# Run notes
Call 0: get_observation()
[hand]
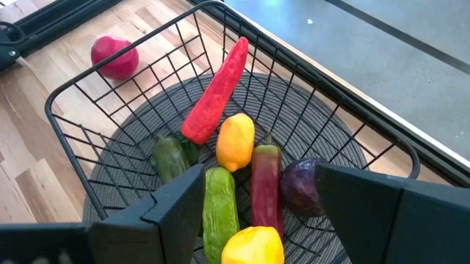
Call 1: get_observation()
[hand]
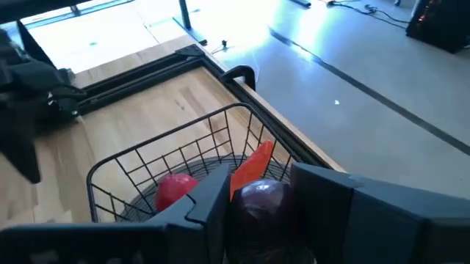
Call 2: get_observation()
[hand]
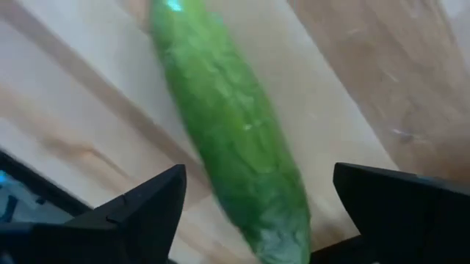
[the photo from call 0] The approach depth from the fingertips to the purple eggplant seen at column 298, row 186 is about 11.8 centimetres.
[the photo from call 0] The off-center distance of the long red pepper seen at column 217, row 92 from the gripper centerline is 3.9 centimetres left.
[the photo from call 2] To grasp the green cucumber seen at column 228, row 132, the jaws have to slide left.
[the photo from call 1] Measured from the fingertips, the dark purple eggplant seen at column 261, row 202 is 2.3 centimetres away.
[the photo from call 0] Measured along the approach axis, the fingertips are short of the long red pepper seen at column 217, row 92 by 19.2 centimetres.
